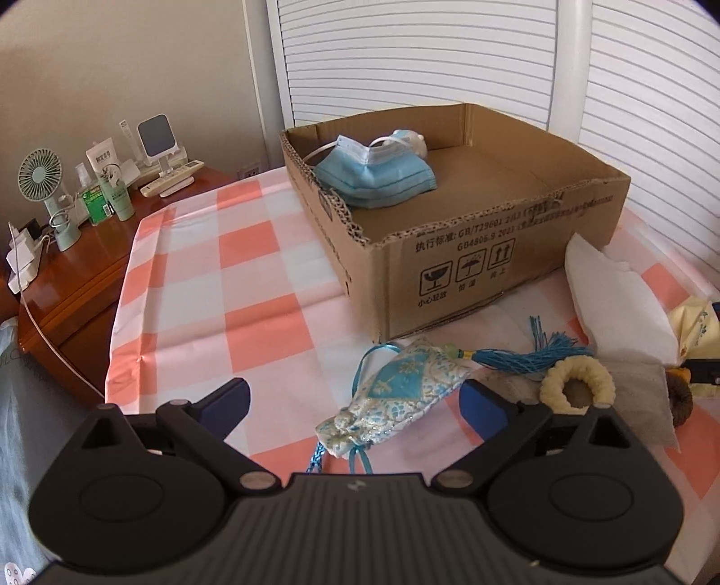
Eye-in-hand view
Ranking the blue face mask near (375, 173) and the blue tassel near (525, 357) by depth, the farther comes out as the blue face mask.
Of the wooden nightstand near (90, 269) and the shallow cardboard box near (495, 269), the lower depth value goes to the shallow cardboard box.
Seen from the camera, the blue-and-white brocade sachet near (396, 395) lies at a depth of 133 mm.
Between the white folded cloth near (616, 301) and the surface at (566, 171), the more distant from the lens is the surface at (566, 171).
